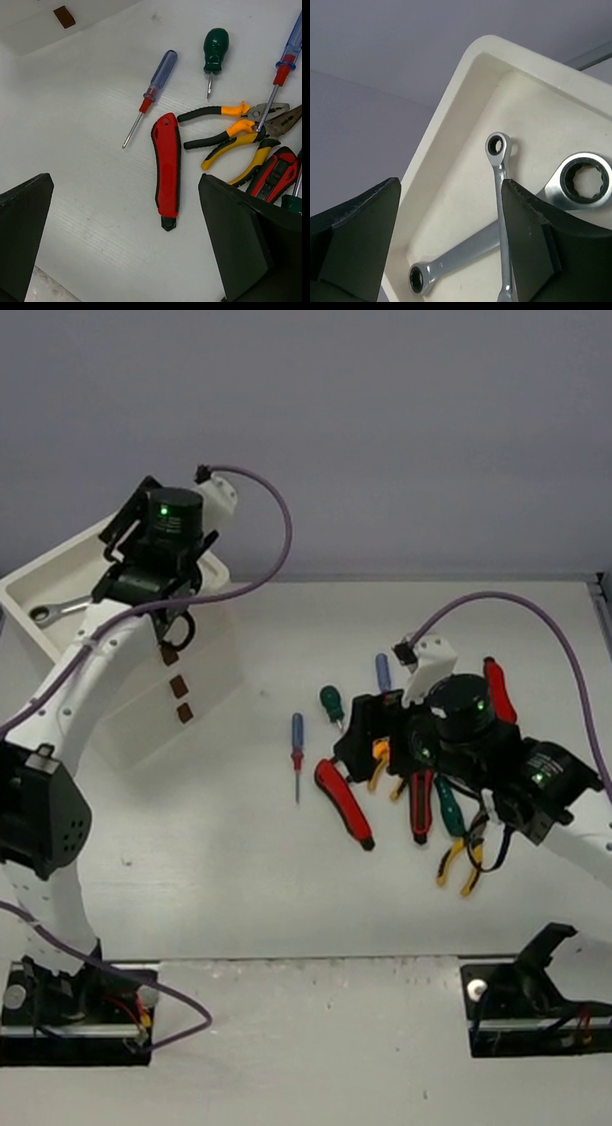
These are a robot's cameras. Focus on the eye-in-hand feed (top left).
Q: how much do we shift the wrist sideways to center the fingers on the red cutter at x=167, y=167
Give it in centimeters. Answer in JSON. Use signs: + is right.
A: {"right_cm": 5.7}
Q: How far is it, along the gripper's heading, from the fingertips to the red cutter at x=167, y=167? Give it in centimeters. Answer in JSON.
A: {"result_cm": 12.3}
